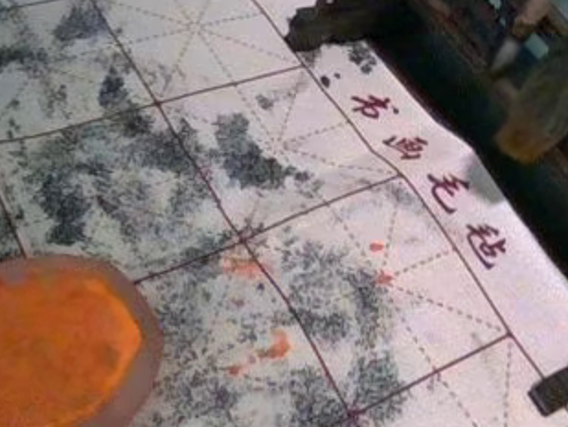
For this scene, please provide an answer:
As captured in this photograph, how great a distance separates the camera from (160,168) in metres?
0.38

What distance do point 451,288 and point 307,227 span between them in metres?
0.08

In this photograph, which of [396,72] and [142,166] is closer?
[142,166]

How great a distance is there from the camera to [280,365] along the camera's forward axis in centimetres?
31.9

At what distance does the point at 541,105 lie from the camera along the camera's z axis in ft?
1.07

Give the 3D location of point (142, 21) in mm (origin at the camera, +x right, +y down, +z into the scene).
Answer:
(-86, -116, 440)

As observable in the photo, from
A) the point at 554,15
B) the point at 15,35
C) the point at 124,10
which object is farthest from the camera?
the point at 124,10

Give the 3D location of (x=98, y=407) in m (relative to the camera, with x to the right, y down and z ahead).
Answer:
(-0.071, 0.074, 0.270)

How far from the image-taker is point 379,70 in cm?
45.8

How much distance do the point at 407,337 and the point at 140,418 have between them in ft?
0.43

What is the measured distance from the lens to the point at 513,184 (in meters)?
0.42

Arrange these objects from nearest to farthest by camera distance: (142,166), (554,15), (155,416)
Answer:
(155,416) < (554,15) < (142,166)

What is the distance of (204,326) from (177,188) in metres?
0.08

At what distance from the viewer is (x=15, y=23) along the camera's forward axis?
41.7 cm

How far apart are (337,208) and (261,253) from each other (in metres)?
0.05

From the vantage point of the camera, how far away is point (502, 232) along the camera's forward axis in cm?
39.5

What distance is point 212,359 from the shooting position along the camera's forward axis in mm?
316

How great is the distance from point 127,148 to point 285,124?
0.09 m

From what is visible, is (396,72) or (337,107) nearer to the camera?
(337,107)

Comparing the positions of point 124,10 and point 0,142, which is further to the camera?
point 124,10

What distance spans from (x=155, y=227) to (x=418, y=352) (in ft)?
0.46

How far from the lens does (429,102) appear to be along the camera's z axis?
451 mm

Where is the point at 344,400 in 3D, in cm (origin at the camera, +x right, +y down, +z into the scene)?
(2.7, 8.3, 32.0)
